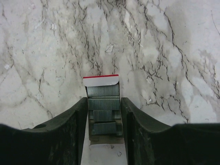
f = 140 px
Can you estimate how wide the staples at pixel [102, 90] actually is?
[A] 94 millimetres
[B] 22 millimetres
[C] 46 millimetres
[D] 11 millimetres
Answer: D
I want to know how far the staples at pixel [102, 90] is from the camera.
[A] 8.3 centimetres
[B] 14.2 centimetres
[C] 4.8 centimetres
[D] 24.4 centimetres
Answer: B
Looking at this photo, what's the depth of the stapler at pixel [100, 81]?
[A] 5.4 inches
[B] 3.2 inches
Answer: A
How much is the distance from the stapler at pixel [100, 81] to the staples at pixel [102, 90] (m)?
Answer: 0.011 metres.
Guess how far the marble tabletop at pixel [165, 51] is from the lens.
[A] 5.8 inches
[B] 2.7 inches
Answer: A
